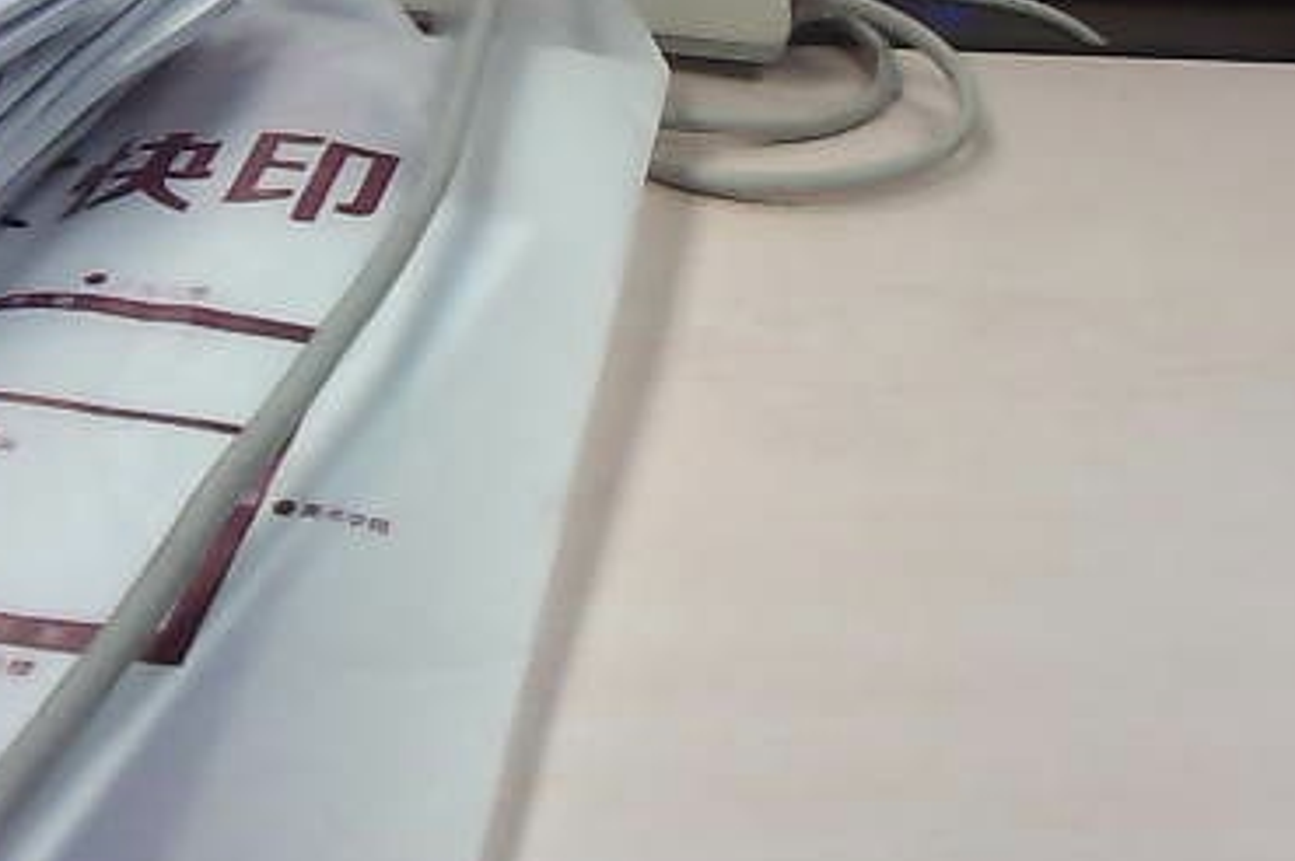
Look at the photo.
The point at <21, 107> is 5.7 centimetres above the table.
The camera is 21.6 centimetres above the table.
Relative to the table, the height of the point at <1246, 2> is 0.0 centimetres.
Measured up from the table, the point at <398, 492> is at 2.3 centimetres.
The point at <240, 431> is 3.1 centimetres above the table.
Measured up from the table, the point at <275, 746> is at 1.7 centimetres.
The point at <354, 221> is 3.5 centimetres above the table.
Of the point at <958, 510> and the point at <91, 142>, the point at <91, 142> is higher.
